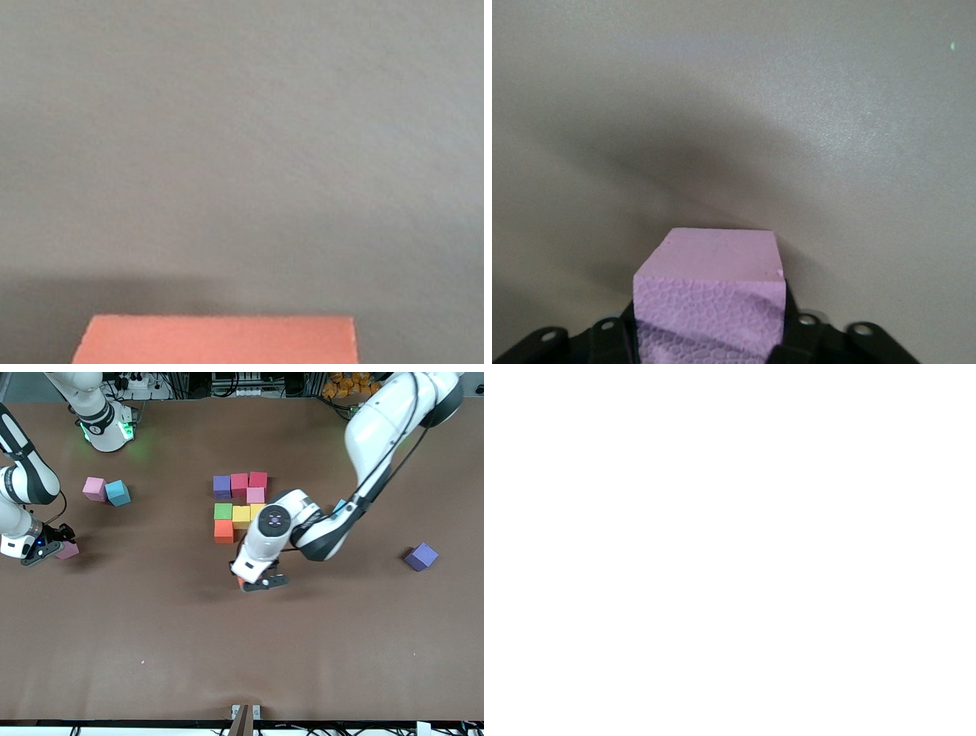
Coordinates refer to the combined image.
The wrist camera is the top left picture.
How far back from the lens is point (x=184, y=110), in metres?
0.228 m

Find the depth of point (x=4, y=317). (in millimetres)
225 mm

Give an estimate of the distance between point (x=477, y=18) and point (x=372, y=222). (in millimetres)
76 mm

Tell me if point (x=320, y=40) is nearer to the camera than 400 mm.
Yep

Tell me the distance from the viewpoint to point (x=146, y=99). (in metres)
0.226 m

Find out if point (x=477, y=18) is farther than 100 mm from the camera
Yep

